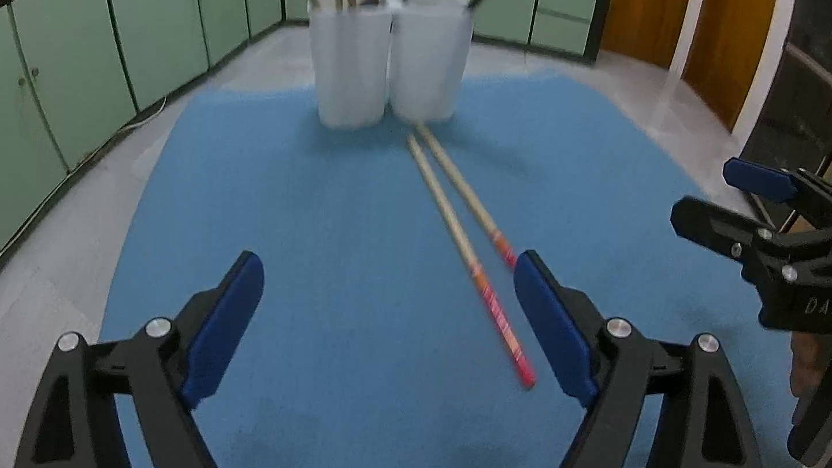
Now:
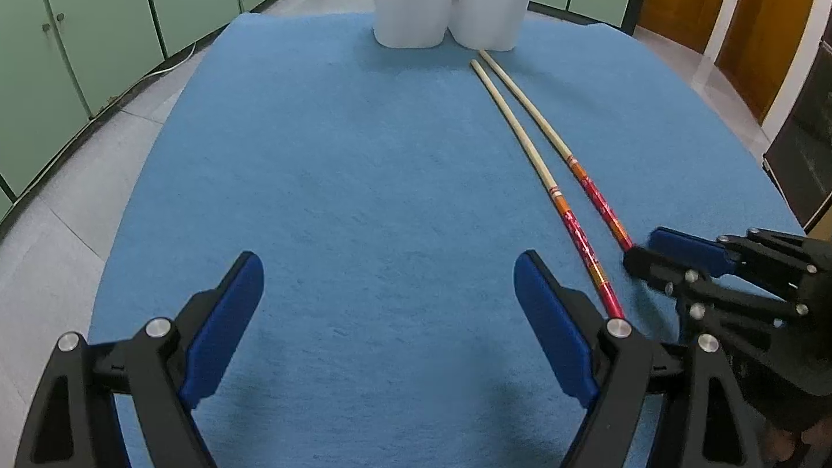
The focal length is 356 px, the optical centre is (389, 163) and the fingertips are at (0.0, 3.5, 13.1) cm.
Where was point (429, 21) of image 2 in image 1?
[367, 102]
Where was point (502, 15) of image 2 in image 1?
[438, 88]
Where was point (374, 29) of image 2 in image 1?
[318, 109]
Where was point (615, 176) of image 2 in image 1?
[540, 243]
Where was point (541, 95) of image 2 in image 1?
[474, 167]
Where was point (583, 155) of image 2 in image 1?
[510, 226]
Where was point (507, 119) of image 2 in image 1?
[435, 199]
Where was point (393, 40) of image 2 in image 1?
[335, 120]
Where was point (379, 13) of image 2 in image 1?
[321, 97]
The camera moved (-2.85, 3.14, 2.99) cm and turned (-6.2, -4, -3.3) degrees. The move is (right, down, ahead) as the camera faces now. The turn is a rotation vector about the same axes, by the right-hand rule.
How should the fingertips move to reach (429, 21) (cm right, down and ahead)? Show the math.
Same point in image 1: (367, 102)
Lens distortion: too large to triangulate
Depth ≈ 29.1 cm
Right of the camera ≈ 3.5 cm
Down from the camera ≈ -12.4 cm
From the fingertips = (right, down, depth) - fingertips = (3.5, -12.4, 29.1) - (0.0, 3.5, 13.1) = (3.5, -15.9, 16.0) cm
Would closing now pinch that exact spot? no
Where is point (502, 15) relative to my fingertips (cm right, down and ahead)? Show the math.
Same point in image 1: (438, 88)
Lens distortion: too large to triangulate
Depth ≈ 29.0 cm
Right of the camera ≈ 10.2 cm
Down from the camera ≈ -13.4 cm
From the fingertips = (right, down, depth) - fingertips = (10.2, -13.4, 29.0) - (0.0, 3.5, 13.1) = (10.2, -16.9, 15.9) cm
Would closing now pinch that exact spot? no
